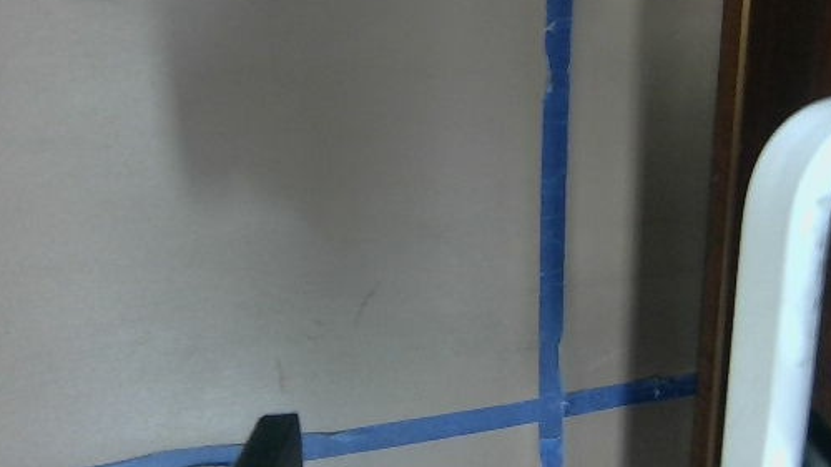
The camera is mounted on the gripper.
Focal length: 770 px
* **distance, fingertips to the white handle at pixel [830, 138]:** 0.083 m
